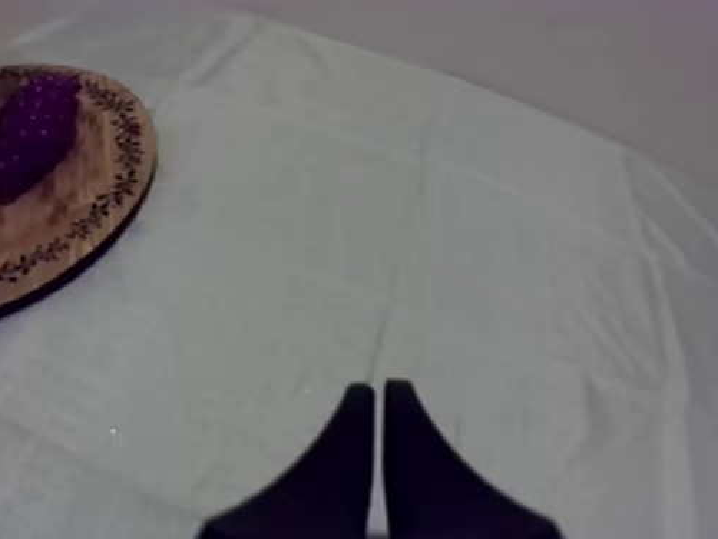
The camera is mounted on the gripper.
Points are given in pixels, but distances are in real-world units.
distance from the point at column 135, row 242 to the point at column 513, row 212 is roughly 11.7in
The z-distance from the camera to the point at column 135, row 242 is 13.8in.
The nearer to the camera, of the point at column 337, row 174 and the point at column 470, row 118, is the point at column 337, row 174.
The depth of the point at column 691, row 337 is 15.2in.
From the viewpoint of this photo, the point at column 513, row 212 is 17.8in away.
Seen from the camera, the point at column 354, row 347 lies at a depth of 12.7in.
The distance from the point at column 470, row 118 to the point at column 248, row 135 is 8.9in.
